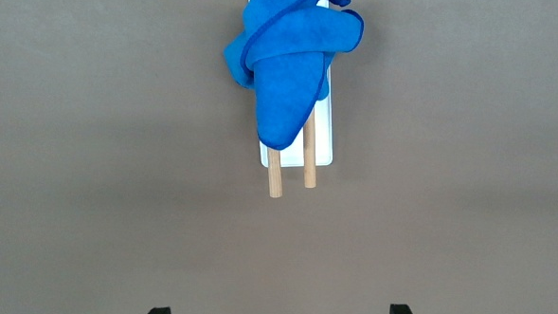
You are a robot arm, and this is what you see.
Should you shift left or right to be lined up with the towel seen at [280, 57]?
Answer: Left.
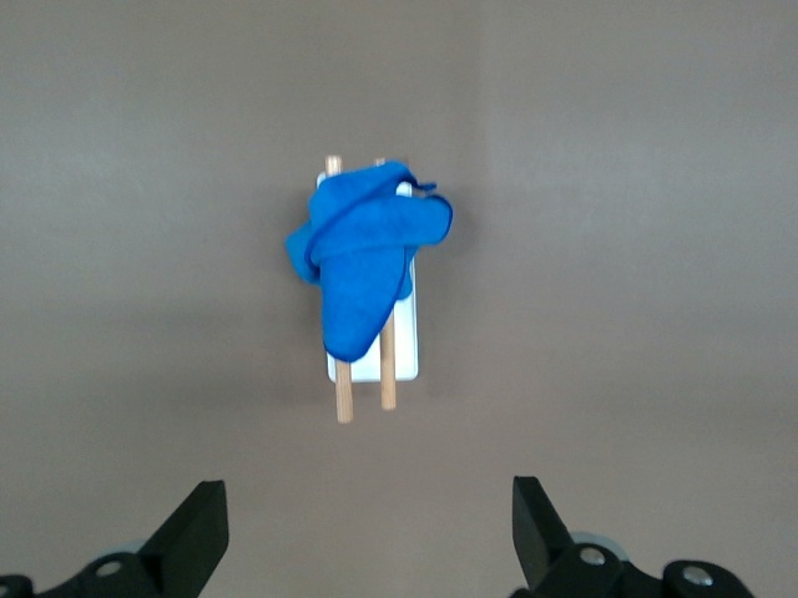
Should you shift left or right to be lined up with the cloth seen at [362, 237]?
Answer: Left.
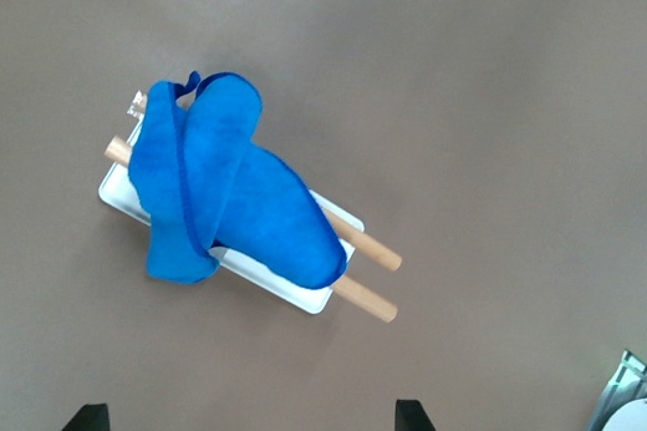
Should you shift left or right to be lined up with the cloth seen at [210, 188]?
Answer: Left.
